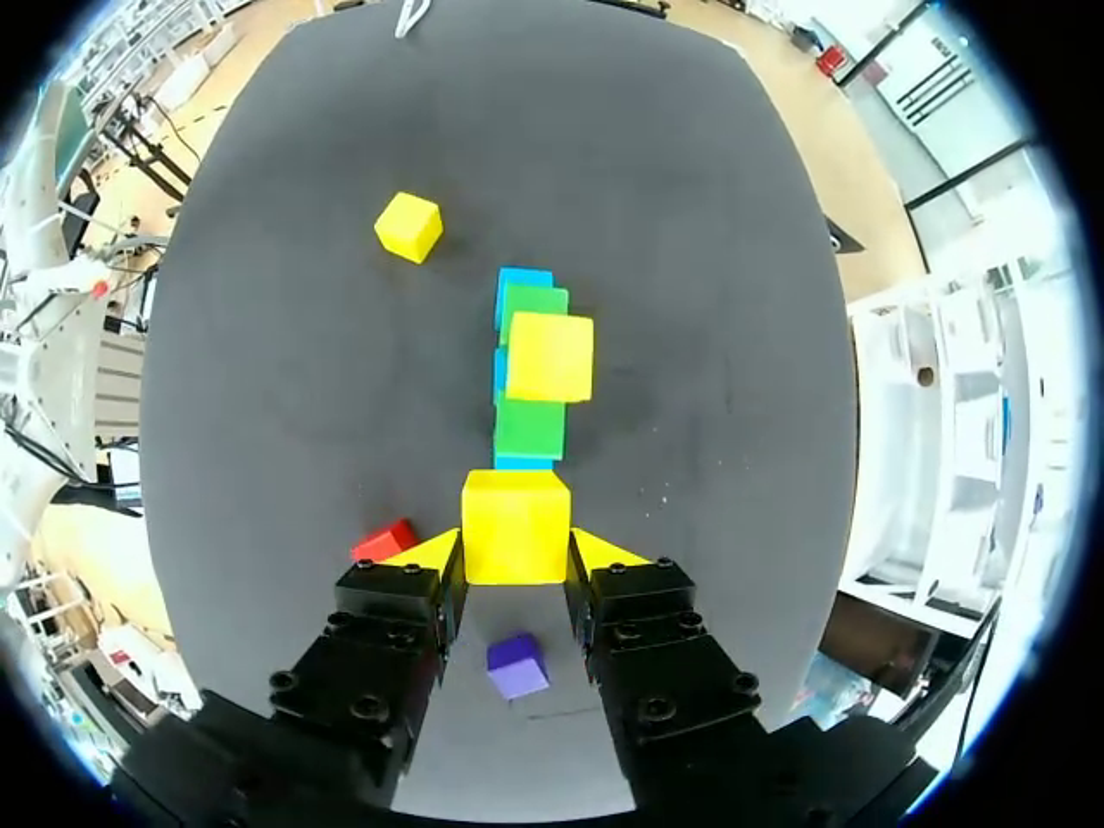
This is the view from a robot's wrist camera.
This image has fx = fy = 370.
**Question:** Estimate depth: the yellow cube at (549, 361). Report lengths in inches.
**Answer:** 5.0 inches

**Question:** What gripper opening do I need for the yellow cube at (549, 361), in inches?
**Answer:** 1.2 inches

